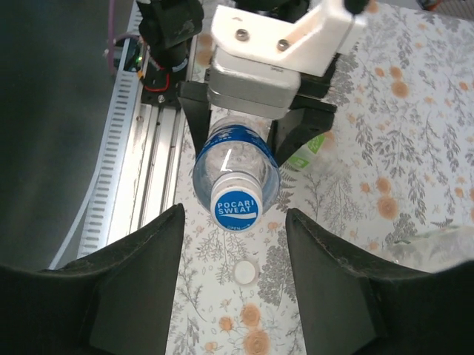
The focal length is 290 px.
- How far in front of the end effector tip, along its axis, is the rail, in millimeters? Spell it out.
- two hundred thirty-three millimetres
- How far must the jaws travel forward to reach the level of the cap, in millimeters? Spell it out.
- nine millimetres
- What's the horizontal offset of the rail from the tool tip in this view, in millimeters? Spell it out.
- left one hundred forty-seven millimetres
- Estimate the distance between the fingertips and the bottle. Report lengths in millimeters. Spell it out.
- forty-seven millimetres
